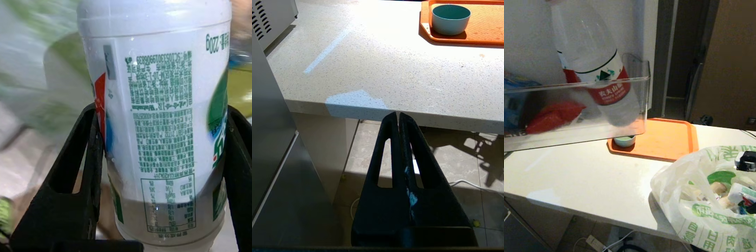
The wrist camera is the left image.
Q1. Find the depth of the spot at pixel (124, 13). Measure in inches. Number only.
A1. 3

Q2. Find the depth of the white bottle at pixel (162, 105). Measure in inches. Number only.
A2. 3

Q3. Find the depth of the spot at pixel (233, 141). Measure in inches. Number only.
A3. 3

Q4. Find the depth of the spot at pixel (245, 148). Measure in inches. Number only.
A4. 3

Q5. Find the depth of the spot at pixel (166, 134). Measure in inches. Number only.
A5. 3

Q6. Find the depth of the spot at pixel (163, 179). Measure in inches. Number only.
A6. 3

